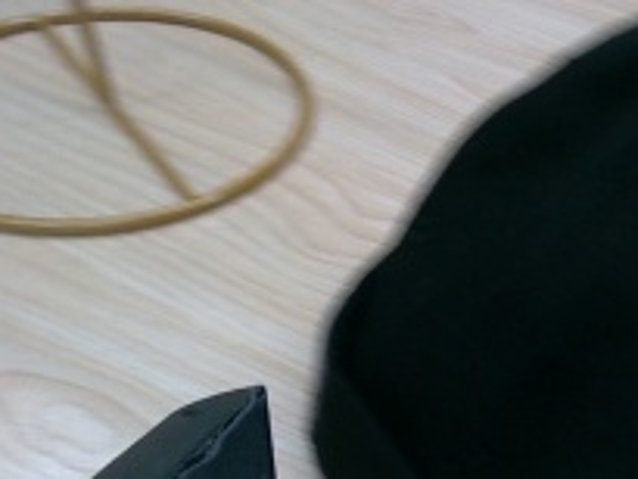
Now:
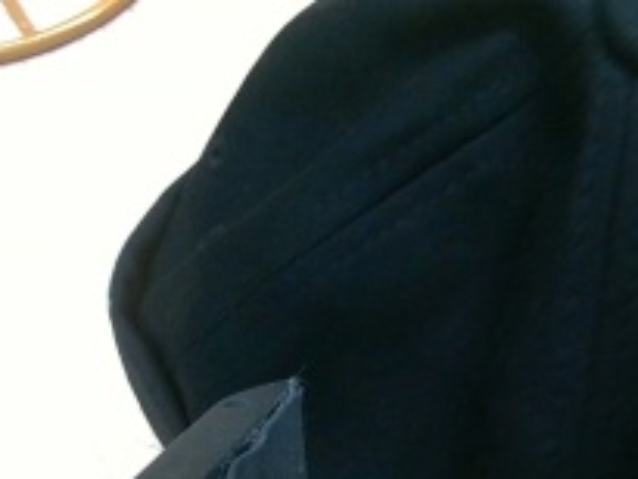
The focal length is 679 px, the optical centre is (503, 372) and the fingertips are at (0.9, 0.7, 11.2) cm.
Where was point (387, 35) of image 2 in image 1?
[592, 90]
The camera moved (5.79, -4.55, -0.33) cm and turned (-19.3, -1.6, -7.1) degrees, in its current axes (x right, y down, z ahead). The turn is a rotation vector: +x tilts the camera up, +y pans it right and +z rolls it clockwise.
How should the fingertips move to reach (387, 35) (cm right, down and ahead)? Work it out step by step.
Same point in image 1: (592, 90)
Lens distortion: small
Without the rotation = (592, 90) rotated by (19.3, 1.6, 7.1) degrees = (694, -219)
Parallax in x = 694 − 387 = 307 px
Pixels from centre = 694 − 503 = 191 px
Depth = (focal length × move right − pixels from centre × move ahead) / parallax = (679 × 5.79 − 191 × (-0.33)) / 307 = (3931.41 − (-63.03)) / 307 = 3994.44 / 307 = 13.0 cm
Right of the camera = (x − centre x) × depth / focal length = (387 − 503) × 13.0 / 679 = -2.2 cm
Down from the camera = (y − centre y) × depth / focal length = (35 − 372) × 13.0 / 679 = -6.5 cm
Offset = (right, down, depth) − fingertips = (-2.2, -6.5, 13.0) − (0.9, 0.7, 11.2) = (-3.1, -7.2, 1.8) cm
Between the fingers? no
